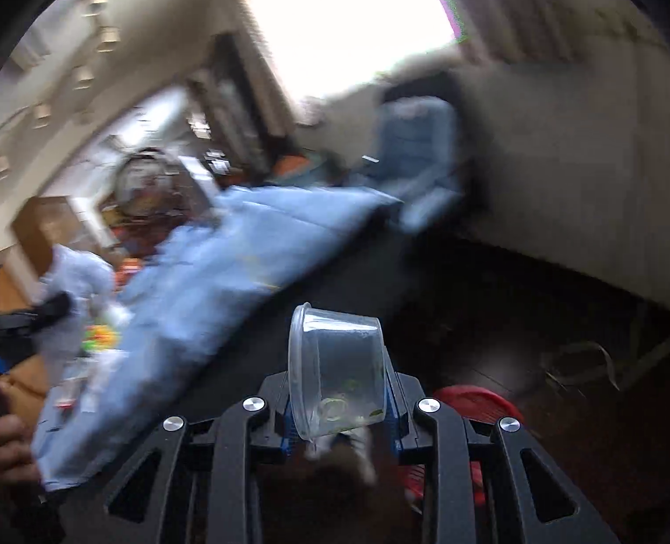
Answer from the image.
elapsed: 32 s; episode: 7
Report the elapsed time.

The elapsed time is 32 seconds.

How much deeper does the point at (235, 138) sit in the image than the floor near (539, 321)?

146.4 centimeters farther.

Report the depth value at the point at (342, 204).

Maybe 27.8 centimeters.

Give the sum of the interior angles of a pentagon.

The interior angles of a pentagon add up to 540 degrees.

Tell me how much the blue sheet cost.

I can't tell what the blue sheet cost from the photo.

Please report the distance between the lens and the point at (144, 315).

The depth is 35.7 centimeters.

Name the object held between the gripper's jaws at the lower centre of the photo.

A clear plastic cup

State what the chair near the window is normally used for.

It is normally used for sitting on.

